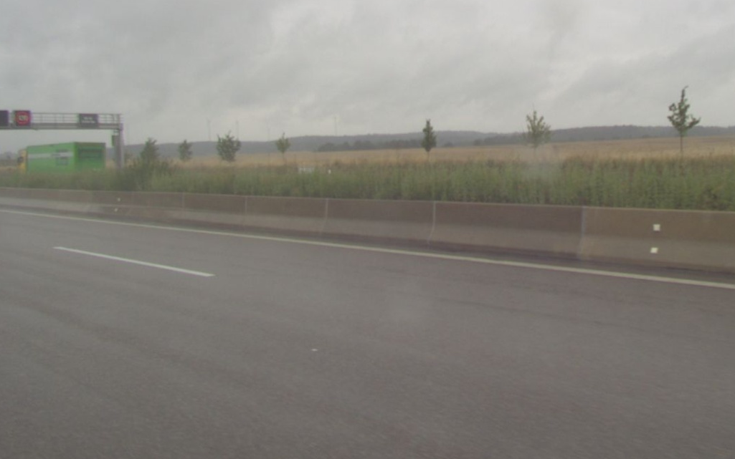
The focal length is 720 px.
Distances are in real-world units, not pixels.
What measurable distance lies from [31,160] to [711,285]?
2983 inches

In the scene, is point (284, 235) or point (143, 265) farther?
point (284, 235)

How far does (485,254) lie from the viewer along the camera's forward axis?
42.0 feet

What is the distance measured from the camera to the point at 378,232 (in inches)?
602

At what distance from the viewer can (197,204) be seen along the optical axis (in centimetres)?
2155

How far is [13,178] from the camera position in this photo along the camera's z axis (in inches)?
1483

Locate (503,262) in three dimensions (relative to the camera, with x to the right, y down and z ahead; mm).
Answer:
(2411, 583, 12578)

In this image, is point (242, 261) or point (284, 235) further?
point (284, 235)

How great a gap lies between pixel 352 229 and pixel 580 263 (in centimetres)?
604

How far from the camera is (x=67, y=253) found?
14961mm

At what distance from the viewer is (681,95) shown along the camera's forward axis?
35.1 meters

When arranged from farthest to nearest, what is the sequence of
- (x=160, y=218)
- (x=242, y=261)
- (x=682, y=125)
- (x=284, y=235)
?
(x=682, y=125)
(x=160, y=218)
(x=284, y=235)
(x=242, y=261)

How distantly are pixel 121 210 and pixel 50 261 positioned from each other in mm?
12732

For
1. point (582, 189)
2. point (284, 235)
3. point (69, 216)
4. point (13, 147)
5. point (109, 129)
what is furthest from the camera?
point (109, 129)

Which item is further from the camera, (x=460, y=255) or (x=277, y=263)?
(x=460, y=255)

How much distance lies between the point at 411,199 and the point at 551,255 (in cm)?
407

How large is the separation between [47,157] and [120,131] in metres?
10.1

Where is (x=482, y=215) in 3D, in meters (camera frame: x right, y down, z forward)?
(2.13, -0.23, 13.14)

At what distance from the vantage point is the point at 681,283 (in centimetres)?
924

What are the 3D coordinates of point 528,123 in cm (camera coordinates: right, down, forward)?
(993, -629, 4285)

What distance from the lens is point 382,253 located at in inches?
526

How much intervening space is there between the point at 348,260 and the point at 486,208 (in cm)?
270

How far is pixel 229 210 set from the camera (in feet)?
65.8
